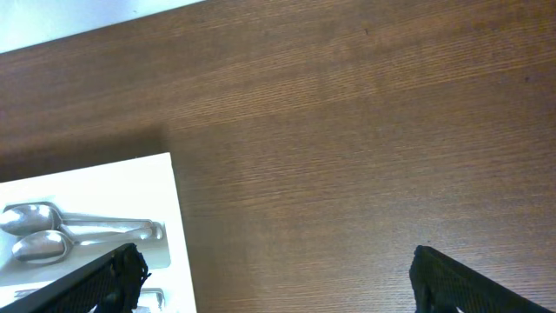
**How far is the fingertip position from the spoon @ (28, 218)?**
389 mm.

